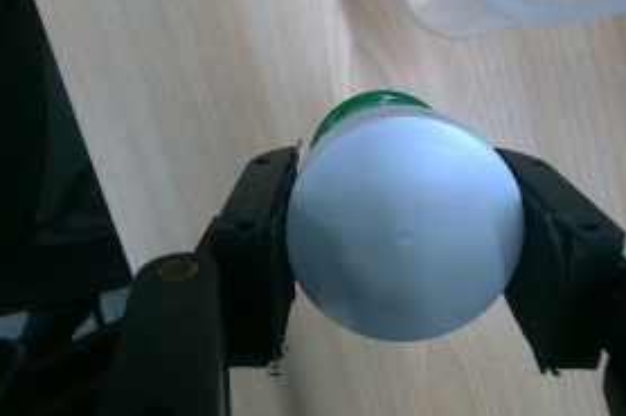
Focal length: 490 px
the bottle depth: 3 in
